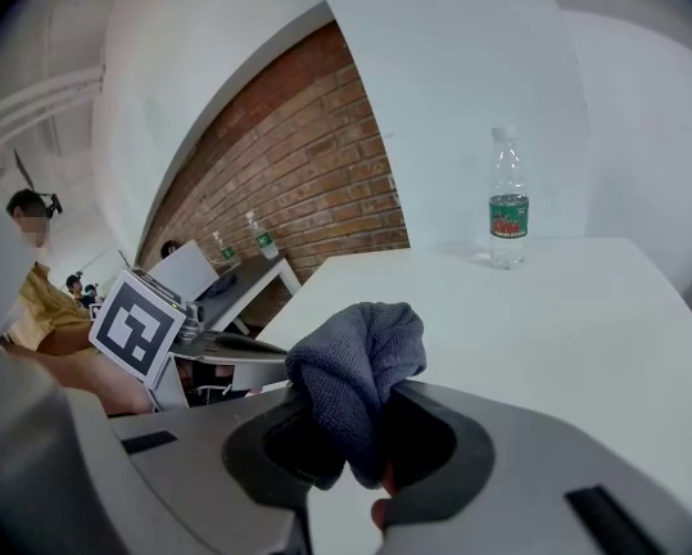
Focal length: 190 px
Compute the depth of the cloth @ (353, 383) in camera coordinates.
A) 0.08 m B) 0.18 m C) 0.12 m
A)
What's the distance to the point at (379, 219) from the camera position?
A) 1.89 m B) 0.38 m C) 0.64 m D) 1.10 m
C)
So how much further back is the point at (272, 226) than the point at (288, 197), then?
A) 0.49 m B) 0.25 m C) 0.13 m
C)
How much further from the camera does the point at (476, 143) appear to be than the point at (496, 352)?
A) 0.09 m B) 0.16 m
A)
Give me the depth of the point at (425, 143).
A) 0.15 m B) 0.31 m
B)
